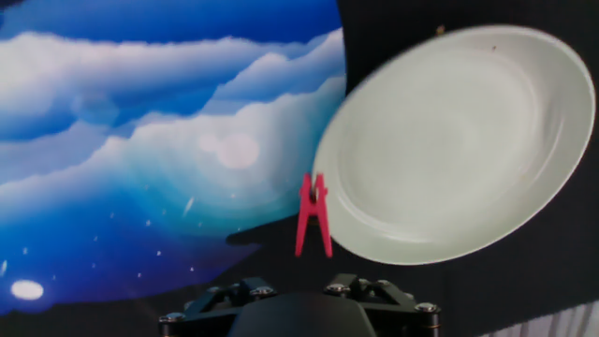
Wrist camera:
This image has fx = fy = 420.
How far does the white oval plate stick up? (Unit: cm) Approx. 3.0 centimetres.
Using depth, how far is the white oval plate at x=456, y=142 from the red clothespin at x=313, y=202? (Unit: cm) Approx. 11.8 centimetres.
